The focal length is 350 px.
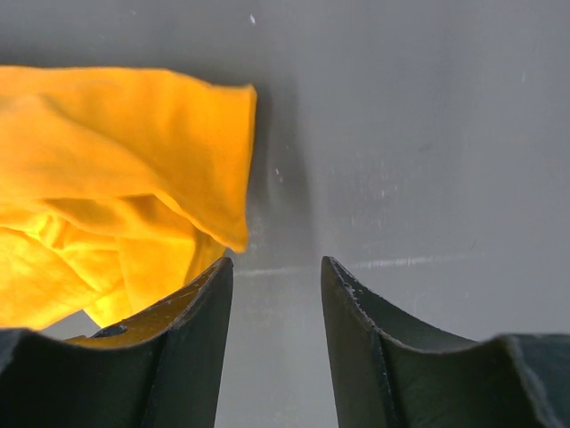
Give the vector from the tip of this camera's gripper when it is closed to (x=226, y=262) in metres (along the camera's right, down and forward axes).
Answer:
(-0.019, -0.002, -0.013)

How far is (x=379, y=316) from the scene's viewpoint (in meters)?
0.085

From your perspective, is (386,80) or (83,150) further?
(386,80)

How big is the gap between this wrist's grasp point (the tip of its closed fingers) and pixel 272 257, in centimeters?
6.6

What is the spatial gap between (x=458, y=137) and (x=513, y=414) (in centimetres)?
18.6

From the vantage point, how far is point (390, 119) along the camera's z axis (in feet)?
0.634

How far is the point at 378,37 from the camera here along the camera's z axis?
18.6 cm

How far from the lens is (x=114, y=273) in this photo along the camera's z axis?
20.6cm

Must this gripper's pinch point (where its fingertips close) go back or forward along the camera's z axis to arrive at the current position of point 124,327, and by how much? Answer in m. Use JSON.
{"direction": "back", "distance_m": 0.073}

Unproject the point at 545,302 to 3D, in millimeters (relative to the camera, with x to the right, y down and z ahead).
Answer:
(156, 51, 206)

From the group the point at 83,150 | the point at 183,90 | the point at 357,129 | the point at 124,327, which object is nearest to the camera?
the point at 124,327

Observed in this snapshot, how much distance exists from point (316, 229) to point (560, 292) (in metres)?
0.149

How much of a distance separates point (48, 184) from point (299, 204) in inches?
4.91

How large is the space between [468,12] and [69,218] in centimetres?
21.5

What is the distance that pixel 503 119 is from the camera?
188 mm

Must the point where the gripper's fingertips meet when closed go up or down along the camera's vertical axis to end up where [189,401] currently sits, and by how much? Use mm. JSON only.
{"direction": "down", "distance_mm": 22}

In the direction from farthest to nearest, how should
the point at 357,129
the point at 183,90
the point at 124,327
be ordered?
1. the point at 357,129
2. the point at 183,90
3. the point at 124,327

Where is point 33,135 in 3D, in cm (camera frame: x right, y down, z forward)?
(-9.9, -3.2, 13.6)

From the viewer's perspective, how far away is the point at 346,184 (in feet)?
0.664

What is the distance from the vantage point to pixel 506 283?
0.206 m

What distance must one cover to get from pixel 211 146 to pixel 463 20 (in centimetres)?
14.7

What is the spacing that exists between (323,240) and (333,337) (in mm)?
100

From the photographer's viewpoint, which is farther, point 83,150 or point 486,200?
point 486,200

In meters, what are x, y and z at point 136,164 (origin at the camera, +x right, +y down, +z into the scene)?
(-0.062, -0.022, 0.144)

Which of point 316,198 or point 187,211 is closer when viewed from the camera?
point 187,211

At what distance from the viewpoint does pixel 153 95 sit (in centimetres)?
17.1

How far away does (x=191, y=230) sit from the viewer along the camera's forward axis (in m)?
0.174
